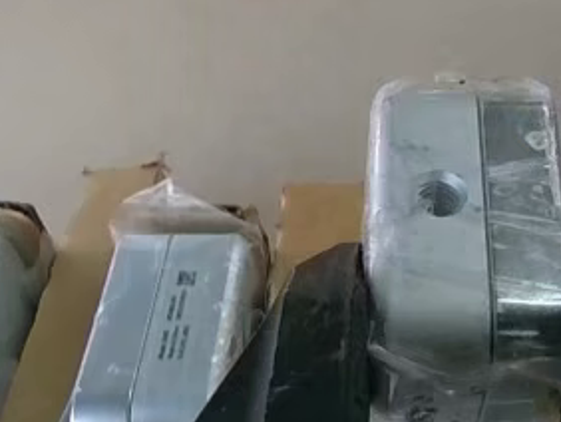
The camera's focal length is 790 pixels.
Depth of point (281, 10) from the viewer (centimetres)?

25.7

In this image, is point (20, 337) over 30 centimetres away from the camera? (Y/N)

N

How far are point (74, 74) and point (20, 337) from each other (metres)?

0.116

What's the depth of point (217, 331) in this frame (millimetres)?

131

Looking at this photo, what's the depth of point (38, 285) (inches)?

6.2

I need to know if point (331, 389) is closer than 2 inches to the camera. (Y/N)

N

